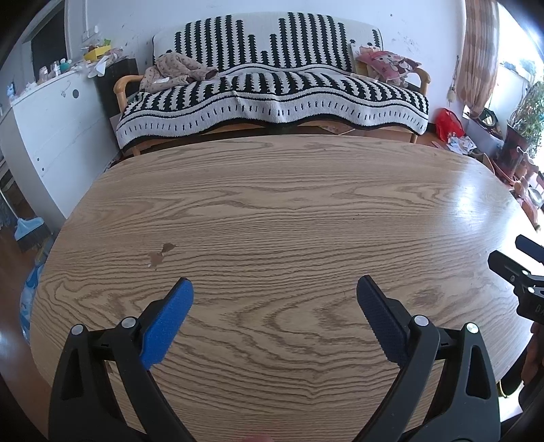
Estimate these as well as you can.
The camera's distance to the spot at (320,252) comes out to 0.226 meters.
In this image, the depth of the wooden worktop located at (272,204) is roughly 0.279 meters.
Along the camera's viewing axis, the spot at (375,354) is 0.146 meters out.
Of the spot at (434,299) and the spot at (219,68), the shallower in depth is the spot at (434,299).
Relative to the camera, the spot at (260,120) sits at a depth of 0.810 meters.
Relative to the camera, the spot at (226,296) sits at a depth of 0.194 meters.
